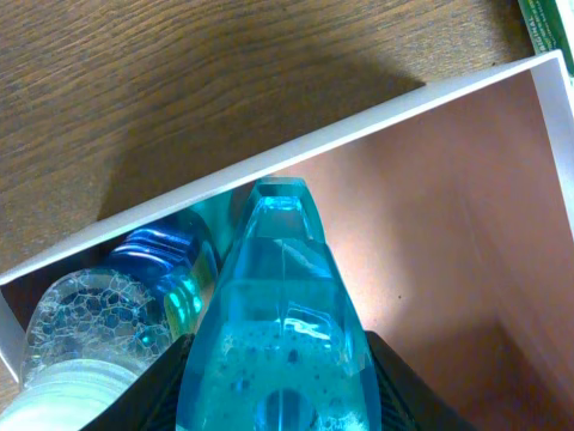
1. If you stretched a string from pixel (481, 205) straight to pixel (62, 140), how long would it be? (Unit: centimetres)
21.8cm
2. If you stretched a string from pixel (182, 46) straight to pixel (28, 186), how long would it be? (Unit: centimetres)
11.0cm
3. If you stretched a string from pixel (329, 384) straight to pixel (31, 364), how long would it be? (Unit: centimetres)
9.3cm
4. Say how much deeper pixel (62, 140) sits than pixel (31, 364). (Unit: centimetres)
8.8cm
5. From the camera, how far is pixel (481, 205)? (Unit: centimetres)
19.9cm
